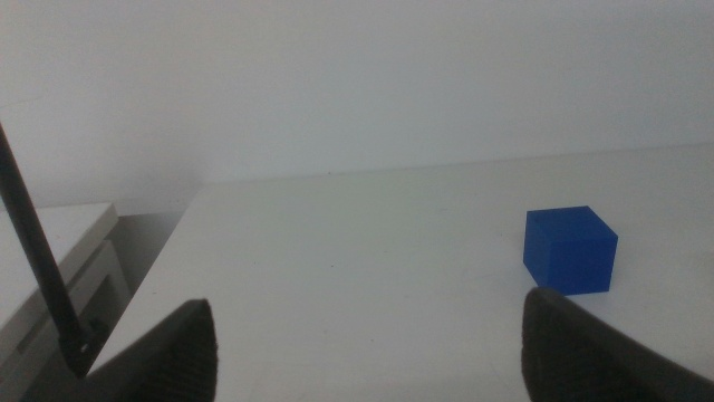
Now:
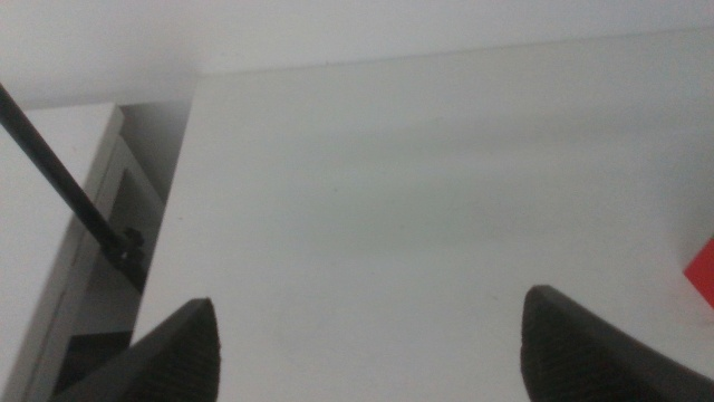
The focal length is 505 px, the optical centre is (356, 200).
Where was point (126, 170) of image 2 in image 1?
[108, 276]
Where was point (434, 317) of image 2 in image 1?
[444, 384]
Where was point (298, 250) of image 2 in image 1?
[282, 319]
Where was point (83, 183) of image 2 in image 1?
[59, 262]
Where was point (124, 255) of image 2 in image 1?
[83, 347]
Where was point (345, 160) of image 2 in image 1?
[341, 242]
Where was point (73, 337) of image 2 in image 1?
out of view
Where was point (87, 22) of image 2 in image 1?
[101, 126]
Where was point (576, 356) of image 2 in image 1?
on the gripper
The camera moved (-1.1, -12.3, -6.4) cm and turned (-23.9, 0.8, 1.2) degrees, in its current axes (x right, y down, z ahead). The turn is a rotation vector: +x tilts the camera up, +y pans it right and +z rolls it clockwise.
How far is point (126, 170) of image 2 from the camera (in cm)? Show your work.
In image 1: (108, 276)
Lens distortion: small
Without the rotation = (108, 276) rotated by (23.9, -0.8, -1.2) degrees = (93, 67)
Parallax in y = 67 - 170 = -103 px
Pixels from centre = 67 - 200 = -133 px
Depth = (focal length * move down - pixels from centre * move ahead) / parallax = (505 * (-12.3) - (-133) * (-6.4)) / (-103) = (-6211.5 - 851.2) / (-103) = -7062.7 / (-103) = 68.6 cm
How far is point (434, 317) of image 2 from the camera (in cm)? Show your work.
In image 1: (444, 384)
Lens distortion: small
Without the rotation = (444, 384) rotated by (23.9, -0.8, -1.2) degrees = (433, 164)
Parallax in y = 164 - 317 = -153 px
Pixels from centre = 164 - 200 = -36 px
Depth = (focal length * move down - pixels from centre * move ahead) / parallax = (505 * (-12.3) - (-36) * (-6.4)) / (-153) = (-6211.5 - 230.4) / (-153) = -6441.9 / (-153) = 42.1 cm
